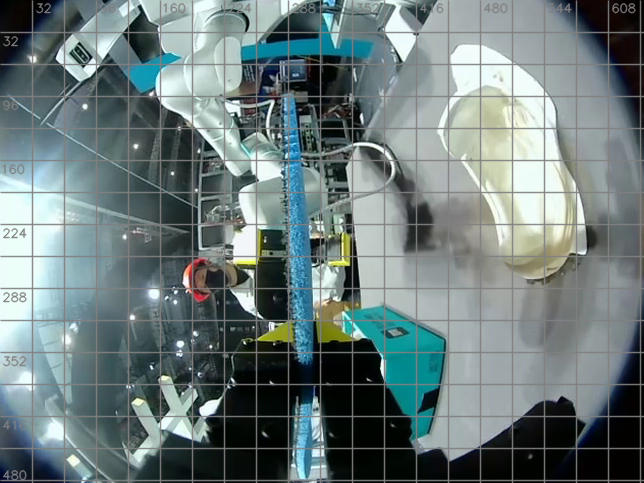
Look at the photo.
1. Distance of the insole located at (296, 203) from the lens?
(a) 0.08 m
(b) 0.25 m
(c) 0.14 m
a
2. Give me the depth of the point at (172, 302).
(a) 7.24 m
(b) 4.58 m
b
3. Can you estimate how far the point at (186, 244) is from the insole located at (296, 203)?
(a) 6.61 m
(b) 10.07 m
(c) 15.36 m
a
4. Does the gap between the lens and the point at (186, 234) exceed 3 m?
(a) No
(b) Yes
b
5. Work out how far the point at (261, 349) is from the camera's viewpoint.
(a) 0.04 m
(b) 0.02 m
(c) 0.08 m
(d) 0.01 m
c
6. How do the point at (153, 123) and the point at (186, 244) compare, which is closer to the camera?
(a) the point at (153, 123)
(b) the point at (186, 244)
a
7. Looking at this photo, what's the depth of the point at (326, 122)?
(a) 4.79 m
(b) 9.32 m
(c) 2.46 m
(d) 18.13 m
c
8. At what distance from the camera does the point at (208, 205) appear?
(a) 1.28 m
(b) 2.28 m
b
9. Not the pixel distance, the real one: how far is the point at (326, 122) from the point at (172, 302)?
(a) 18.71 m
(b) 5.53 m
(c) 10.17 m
b
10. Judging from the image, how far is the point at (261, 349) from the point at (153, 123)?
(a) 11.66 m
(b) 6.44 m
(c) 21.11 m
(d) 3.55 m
b
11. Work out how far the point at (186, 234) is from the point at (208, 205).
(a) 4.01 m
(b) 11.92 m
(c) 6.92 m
a
